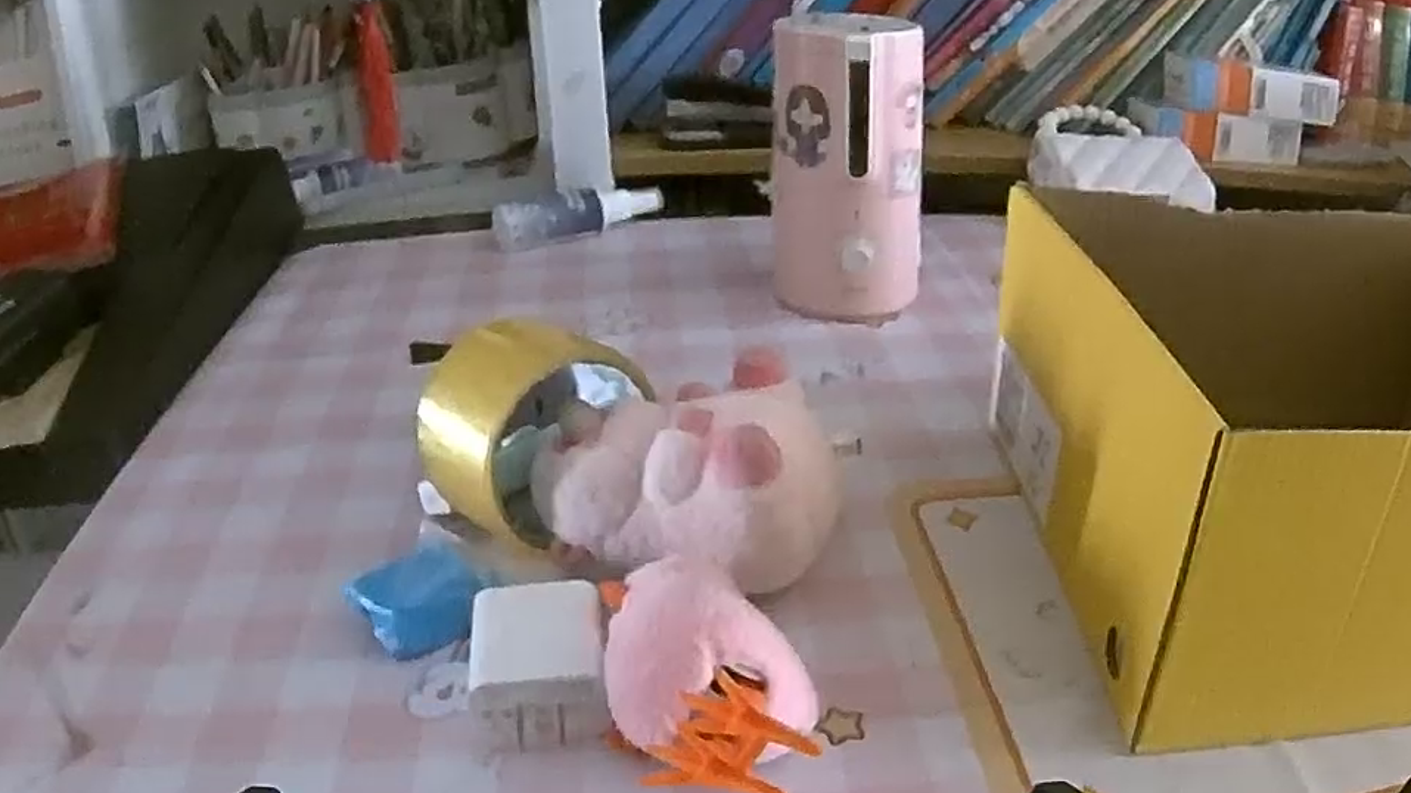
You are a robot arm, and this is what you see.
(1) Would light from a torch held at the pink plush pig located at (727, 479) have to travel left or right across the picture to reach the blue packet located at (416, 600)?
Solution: left
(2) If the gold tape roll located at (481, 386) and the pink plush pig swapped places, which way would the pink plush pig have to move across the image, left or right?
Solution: left
